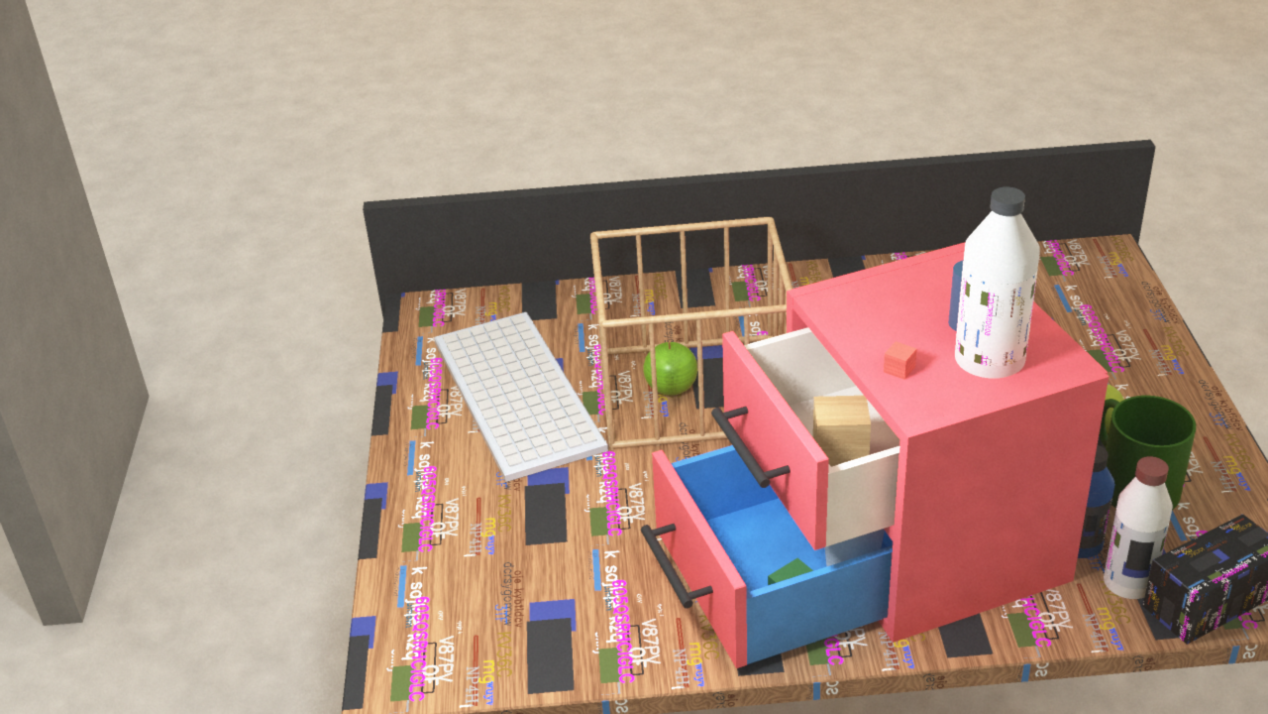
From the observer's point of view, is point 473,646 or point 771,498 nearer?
point 473,646

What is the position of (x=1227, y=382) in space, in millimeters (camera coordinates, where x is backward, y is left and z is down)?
(-2856, -1104, 47)

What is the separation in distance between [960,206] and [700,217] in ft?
1.179

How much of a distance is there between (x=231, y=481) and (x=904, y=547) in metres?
1.613

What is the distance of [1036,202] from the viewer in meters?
2.122

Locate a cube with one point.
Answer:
(899, 360)

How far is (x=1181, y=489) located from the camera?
1.716 metres

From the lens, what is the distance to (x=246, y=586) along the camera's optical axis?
256.7 centimetres

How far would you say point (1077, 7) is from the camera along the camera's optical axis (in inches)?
162.66

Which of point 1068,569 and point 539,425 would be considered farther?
point 539,425

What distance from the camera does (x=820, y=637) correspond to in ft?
5.180

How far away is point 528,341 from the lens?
2.008 m

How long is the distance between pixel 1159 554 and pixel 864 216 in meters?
0.697

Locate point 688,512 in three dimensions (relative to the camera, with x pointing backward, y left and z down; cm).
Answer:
(-157.3, -5.6, 15.9)

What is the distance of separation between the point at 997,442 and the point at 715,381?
1.769ft

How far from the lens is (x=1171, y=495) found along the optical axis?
170.4cm

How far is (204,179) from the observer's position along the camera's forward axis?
3.642m

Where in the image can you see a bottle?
(1138, 530)

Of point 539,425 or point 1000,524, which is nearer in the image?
point 1000,524
